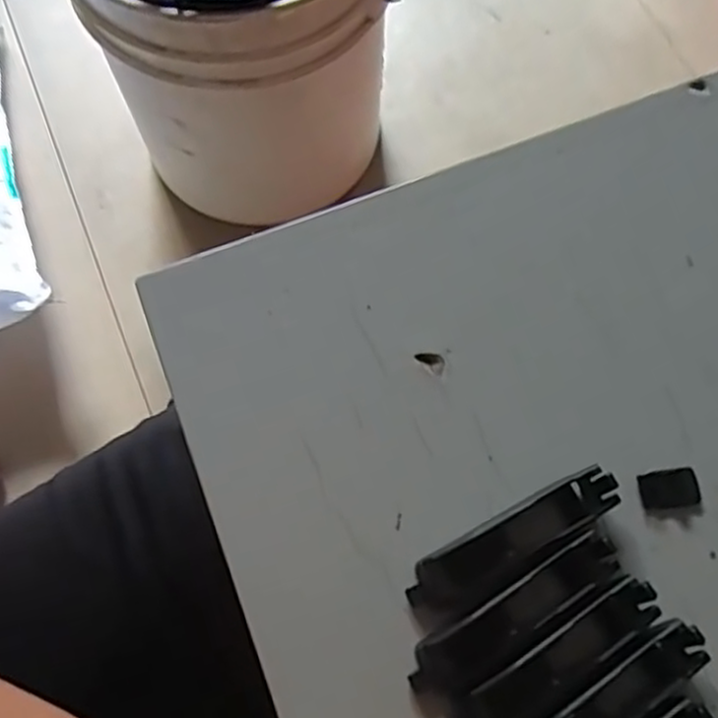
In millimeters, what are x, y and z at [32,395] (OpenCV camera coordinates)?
(-363, 41, 834)

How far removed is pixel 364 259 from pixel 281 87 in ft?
1.480

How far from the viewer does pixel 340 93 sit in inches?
28.21

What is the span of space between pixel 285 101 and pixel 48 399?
42.1 centimetres

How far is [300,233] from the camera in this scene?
0.952 feet

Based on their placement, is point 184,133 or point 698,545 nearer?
point 698,545

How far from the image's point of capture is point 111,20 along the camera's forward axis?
2.083ft

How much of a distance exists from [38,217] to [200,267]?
30.91 inches

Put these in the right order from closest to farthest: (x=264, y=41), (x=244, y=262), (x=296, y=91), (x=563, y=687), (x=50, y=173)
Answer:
(x=563, y=687)
(x=244, y=262)
(x=264, y=41)
(x=296, y=91)
(x=50, y=173)

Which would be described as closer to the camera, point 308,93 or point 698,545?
point 698,545

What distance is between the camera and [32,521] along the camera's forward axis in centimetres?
38.2

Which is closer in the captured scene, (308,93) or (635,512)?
(635,512)

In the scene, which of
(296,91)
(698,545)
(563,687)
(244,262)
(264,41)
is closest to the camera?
(563,687)

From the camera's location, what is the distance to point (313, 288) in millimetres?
279

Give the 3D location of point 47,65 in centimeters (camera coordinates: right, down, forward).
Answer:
(-43.4, -40.9, 105.1)

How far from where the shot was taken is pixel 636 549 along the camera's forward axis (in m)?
0.252

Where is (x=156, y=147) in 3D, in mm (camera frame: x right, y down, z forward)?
(-231, -241, 859)

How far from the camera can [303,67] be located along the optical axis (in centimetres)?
66.6

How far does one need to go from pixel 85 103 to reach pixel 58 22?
0.387ft

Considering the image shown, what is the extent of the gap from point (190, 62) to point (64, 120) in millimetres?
483

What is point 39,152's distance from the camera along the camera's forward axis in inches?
37.55

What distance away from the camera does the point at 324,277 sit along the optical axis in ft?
0.917
